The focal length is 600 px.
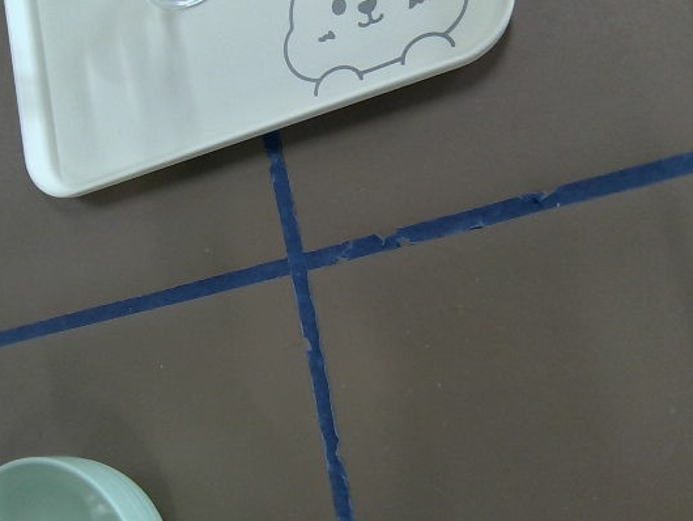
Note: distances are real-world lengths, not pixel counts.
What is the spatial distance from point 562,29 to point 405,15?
7.9 cm

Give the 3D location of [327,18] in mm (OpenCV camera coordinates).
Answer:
(-11, -134, 335)

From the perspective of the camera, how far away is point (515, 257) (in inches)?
11.75

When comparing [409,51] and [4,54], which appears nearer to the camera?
[409,51]

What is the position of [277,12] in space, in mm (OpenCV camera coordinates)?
(-39, -142, 346)

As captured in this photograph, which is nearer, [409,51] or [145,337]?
[409,51]

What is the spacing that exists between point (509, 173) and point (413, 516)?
0.179m

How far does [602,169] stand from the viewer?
0.945ft

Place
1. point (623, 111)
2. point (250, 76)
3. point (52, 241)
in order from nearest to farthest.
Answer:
point (623, 111), point (250, 76), point (52, 241)

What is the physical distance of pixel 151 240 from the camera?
36.7 centimetres

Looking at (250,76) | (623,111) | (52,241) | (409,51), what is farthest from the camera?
(52,241)

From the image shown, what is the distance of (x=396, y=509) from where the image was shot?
1.020 feet

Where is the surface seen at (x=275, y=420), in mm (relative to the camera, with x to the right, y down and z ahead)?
(-40, 89, 335)

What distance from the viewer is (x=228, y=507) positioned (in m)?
0.341

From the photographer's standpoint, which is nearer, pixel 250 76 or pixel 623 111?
pixel 623 111

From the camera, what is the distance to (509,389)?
0.296m

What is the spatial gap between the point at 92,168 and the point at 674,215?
329 mm

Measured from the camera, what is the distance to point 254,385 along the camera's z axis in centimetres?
34.0

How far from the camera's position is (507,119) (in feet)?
0.994

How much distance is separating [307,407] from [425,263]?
10.1cm

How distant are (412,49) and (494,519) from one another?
0.240 meters

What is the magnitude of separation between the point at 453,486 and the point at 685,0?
0.254 m

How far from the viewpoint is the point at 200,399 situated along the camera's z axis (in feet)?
1.151
